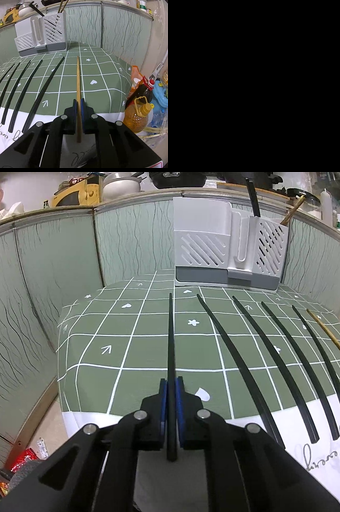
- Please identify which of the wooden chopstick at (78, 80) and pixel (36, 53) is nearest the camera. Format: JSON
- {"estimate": "wooden chopstick at (78, 80)"}
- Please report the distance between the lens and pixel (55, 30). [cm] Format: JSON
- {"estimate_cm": 23.4}
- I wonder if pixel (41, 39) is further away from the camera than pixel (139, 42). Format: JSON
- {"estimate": false}
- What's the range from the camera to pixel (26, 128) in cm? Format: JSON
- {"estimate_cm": 9.0}
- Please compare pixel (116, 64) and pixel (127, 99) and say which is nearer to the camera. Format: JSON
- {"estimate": "pixel (116, 64)"}
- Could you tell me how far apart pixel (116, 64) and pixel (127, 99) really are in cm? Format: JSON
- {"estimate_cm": 39.0}
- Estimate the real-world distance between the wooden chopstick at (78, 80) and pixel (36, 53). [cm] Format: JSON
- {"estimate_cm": 25.7}
